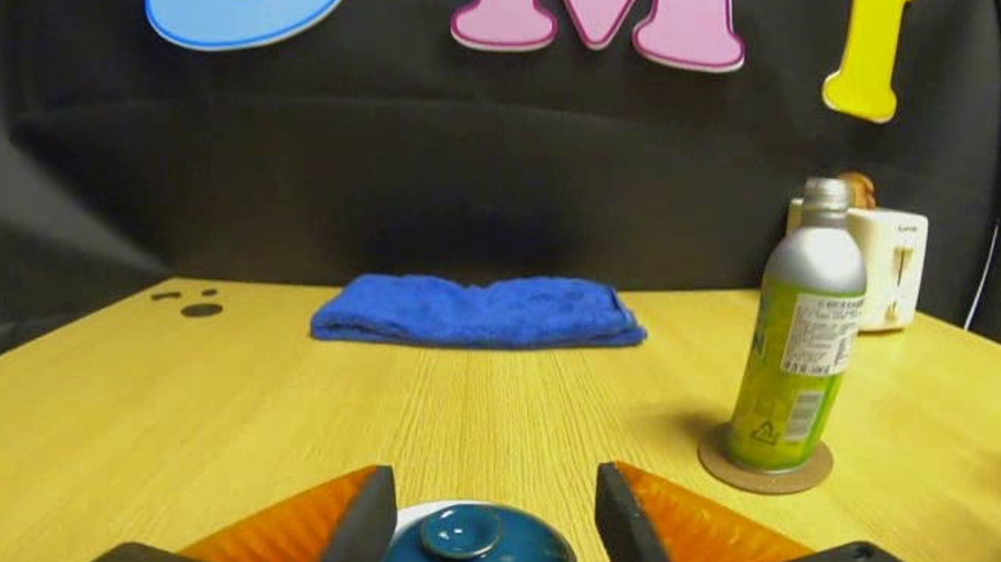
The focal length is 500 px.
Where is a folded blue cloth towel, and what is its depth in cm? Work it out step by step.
Pixel: (479, 312)
Edges: (318, 311), (633, 315)
Size in the image = √((633 − 318)² + (315 − 311)²) = 315 px
True size ≈ 33.6 cm
Depth = focal length × true size ÷ size in the image = 500 × 33.6 ÷ 315 = 53.3 cm
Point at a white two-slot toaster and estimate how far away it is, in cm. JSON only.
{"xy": [891, 264], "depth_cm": 48.3}
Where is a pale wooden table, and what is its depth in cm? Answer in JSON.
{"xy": [132, 425], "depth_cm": 25.3}
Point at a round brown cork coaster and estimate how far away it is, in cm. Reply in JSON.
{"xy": [770, 483], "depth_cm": 22.7}
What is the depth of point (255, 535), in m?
0.087
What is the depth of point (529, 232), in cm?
64.7
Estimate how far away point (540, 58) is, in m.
0.561
